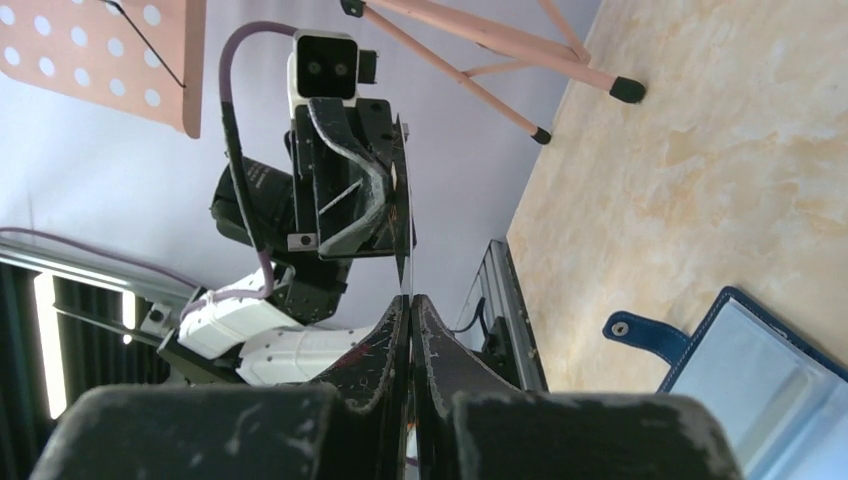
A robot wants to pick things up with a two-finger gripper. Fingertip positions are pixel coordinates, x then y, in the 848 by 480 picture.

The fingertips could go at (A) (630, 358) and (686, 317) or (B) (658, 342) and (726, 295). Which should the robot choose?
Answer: A

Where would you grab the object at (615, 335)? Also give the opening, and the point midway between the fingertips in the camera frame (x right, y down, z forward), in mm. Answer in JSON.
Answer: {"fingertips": [[634, 372], [679, 297]], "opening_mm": 58, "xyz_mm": [141, 57, 262]}

